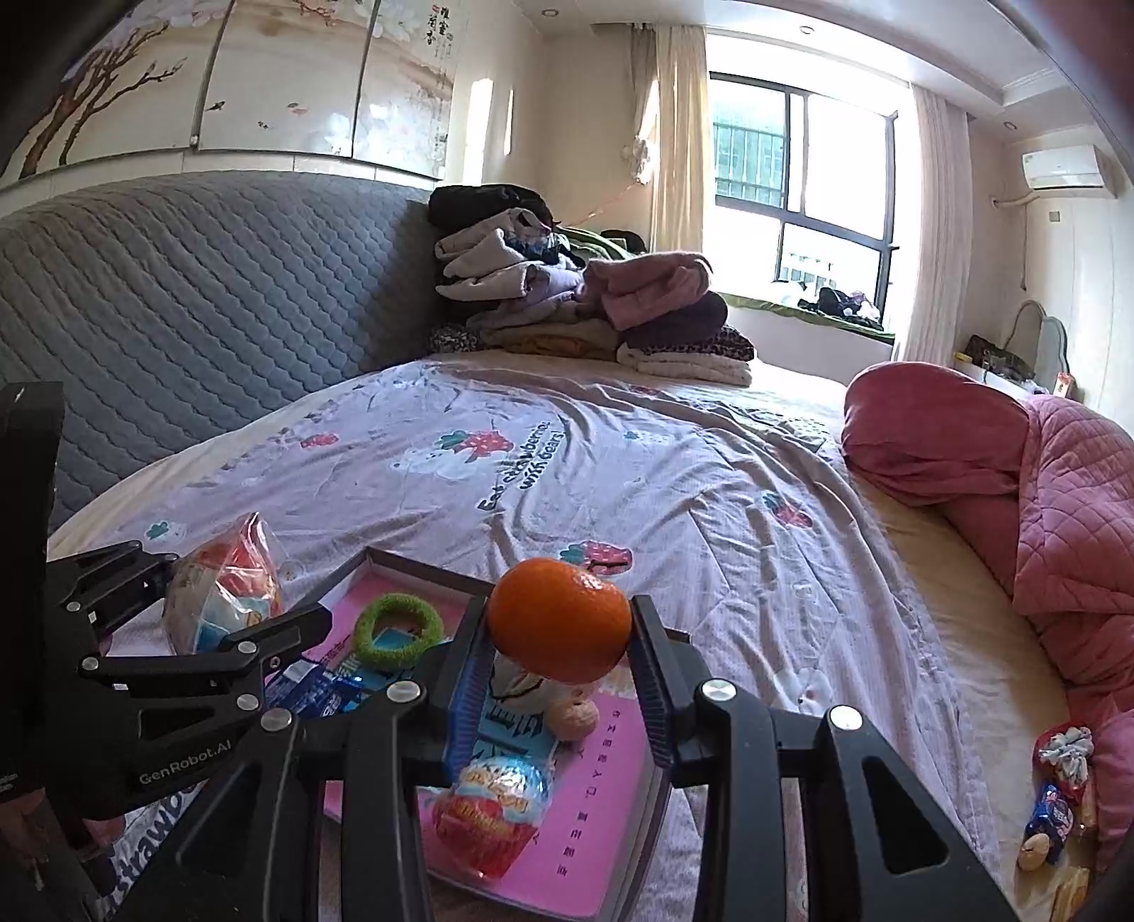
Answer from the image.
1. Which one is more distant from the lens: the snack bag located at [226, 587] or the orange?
the snack bag
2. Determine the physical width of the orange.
3.6 cm
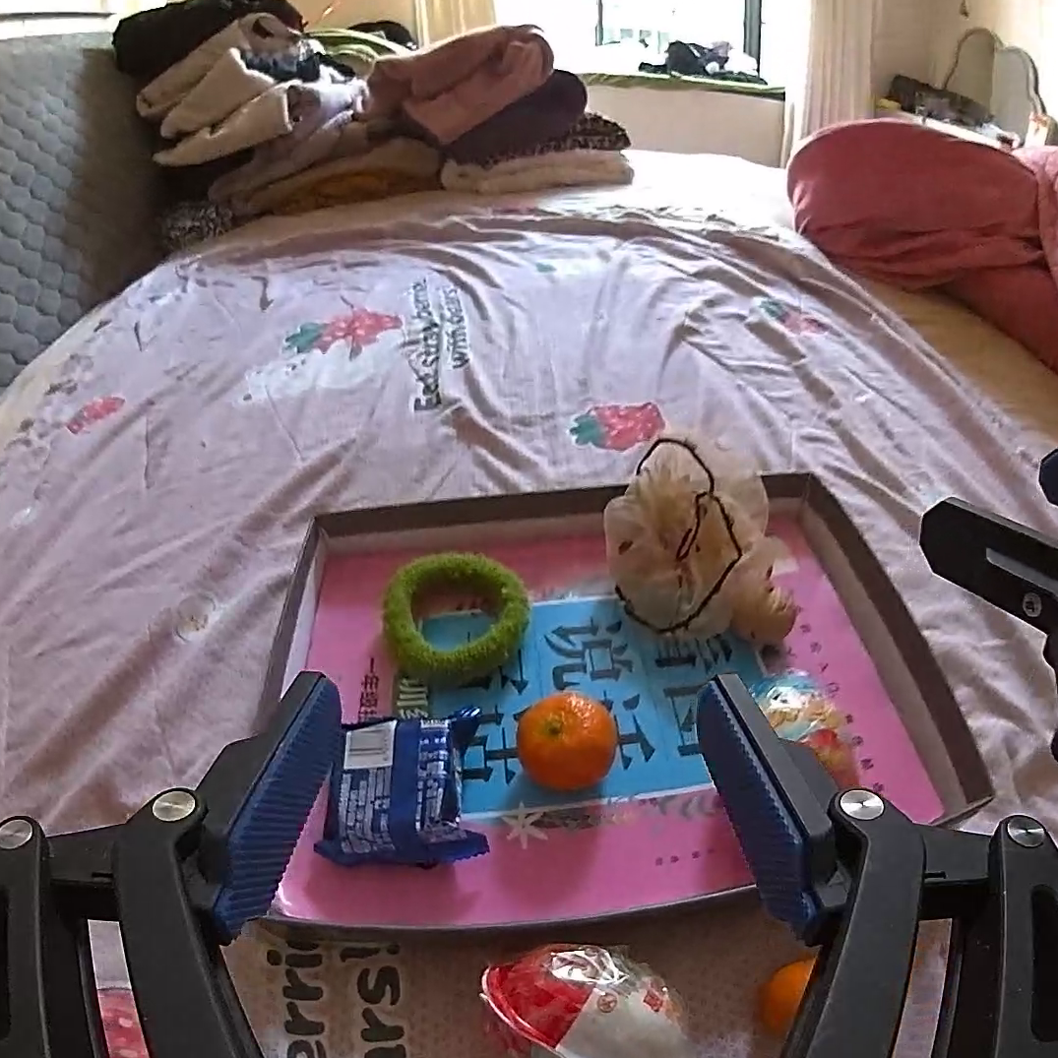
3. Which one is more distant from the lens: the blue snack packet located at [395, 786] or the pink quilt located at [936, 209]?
the pink quilt
